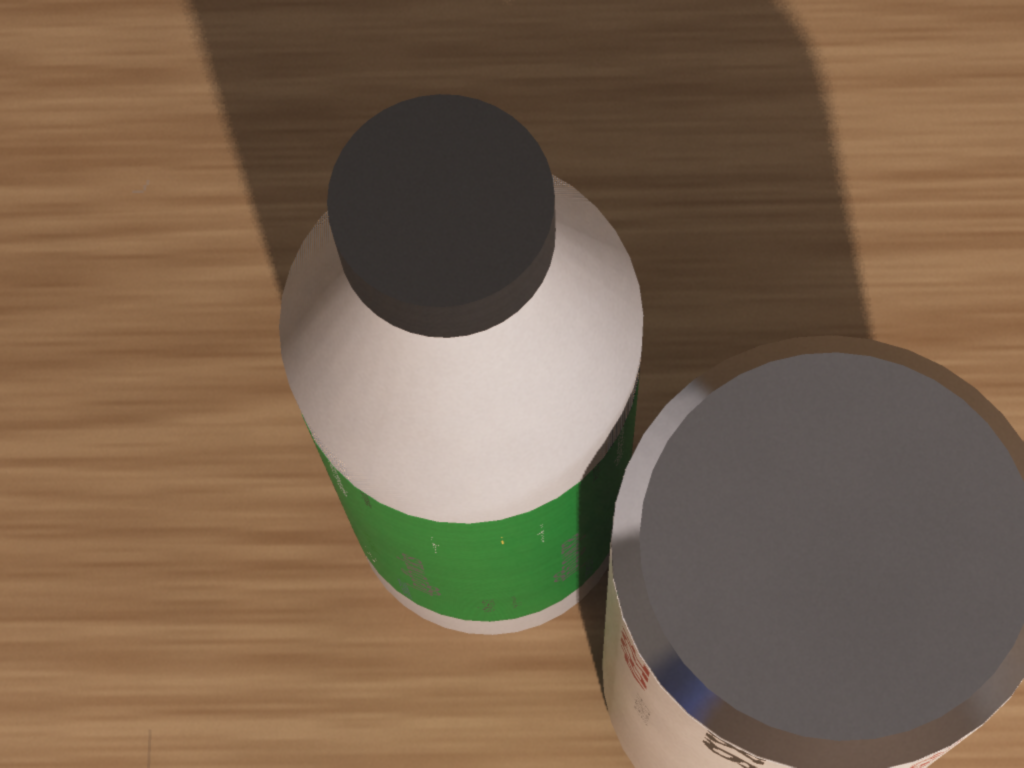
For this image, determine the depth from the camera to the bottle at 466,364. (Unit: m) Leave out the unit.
0.302
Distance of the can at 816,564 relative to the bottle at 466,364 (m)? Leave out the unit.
0.060
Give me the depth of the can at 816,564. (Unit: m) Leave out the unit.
0.315
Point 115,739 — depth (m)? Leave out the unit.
0.433
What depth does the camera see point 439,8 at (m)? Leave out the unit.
0.477
